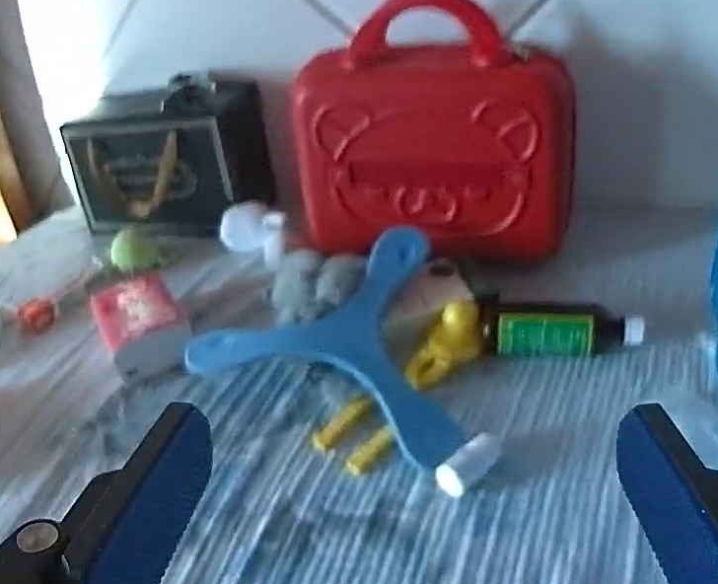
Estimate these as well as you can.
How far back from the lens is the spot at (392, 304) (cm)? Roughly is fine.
57 centimetres
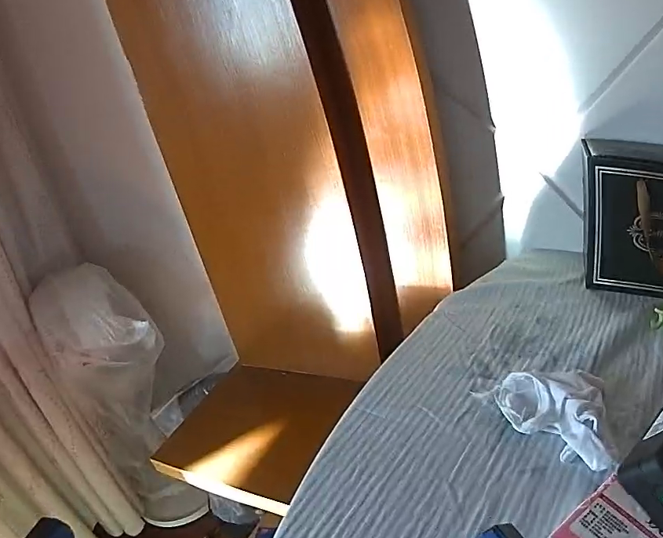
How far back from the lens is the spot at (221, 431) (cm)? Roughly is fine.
72 centimetres
